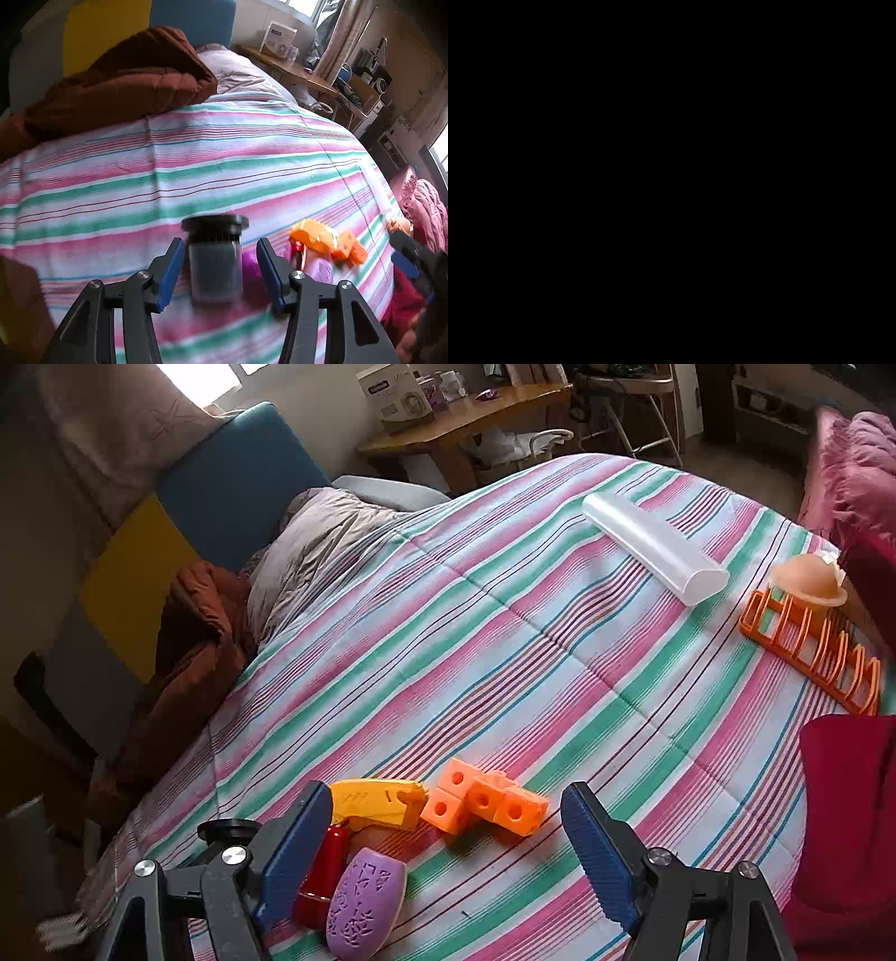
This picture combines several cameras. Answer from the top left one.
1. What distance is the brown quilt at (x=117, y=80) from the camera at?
17.1 centimeters
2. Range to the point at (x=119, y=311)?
10.7 centimeters
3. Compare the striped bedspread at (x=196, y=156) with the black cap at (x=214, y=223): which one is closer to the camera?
the black cap
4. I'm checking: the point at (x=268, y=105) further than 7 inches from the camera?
yes
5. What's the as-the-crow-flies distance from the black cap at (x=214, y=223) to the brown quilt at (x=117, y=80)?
23.6 centimeters
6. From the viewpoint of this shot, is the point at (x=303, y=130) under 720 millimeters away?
yes
